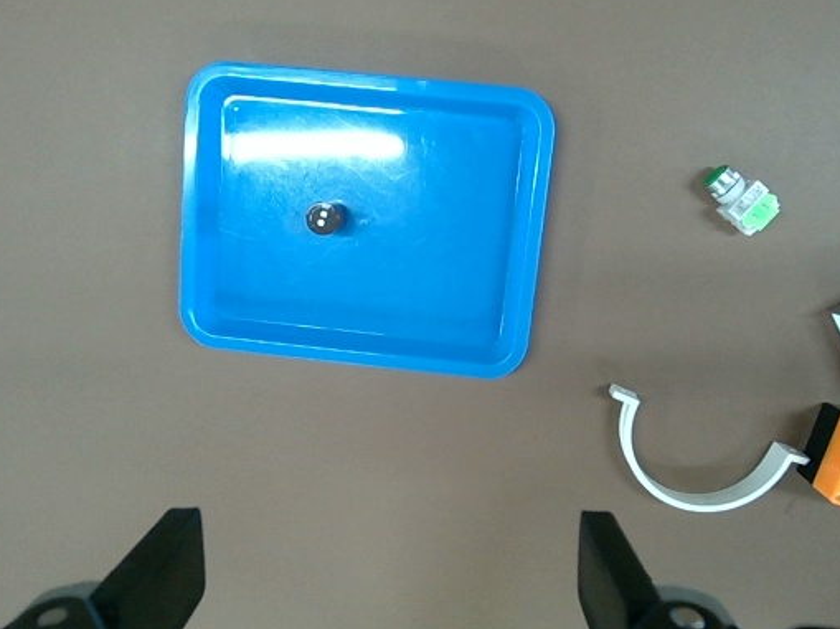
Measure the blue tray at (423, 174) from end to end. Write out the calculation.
True size ≈ 33.1 cm
Endpoints: (183, 198), (540, 237)
Apparent size = √((540 - 183)² + (237 - 198)²) = 359 px
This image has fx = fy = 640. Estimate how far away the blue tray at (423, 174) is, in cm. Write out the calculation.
Distance from the camera = focal length · true size / apparent size = 640 · 33.1 / 359 = 59.0 cm
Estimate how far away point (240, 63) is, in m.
0.570
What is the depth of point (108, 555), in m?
0.690
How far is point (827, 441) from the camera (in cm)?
59.1
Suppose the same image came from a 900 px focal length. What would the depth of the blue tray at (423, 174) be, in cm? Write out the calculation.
Distance from the camera = focal length · true size / apparent size = 900 · 33.1 / 359 = 83.0 cm
